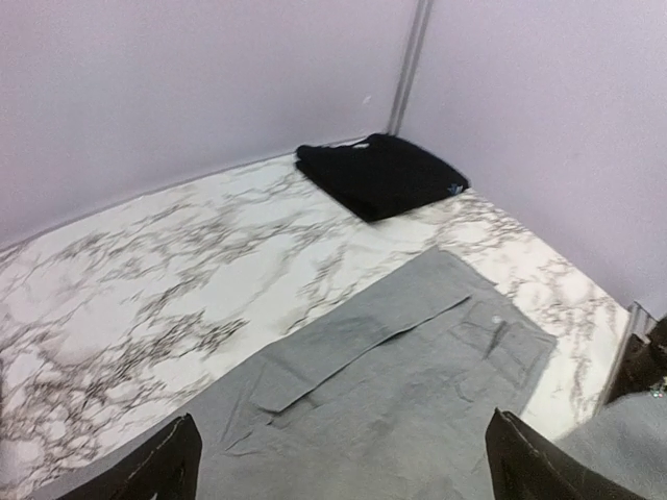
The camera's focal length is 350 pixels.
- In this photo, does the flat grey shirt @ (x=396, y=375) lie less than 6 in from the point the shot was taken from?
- no
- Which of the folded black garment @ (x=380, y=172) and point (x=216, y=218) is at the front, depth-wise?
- Point (x=216, y=218) is closer to the camera.
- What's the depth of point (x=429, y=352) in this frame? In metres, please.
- Point (x=429, y=352) sits about 0.399 m away.
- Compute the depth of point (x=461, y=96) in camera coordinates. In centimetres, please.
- 72.0 cm from the camera.
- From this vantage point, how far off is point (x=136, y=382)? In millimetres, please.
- 313 mm or so.
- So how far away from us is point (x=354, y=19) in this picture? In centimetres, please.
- Estimated at 60.9 cm.
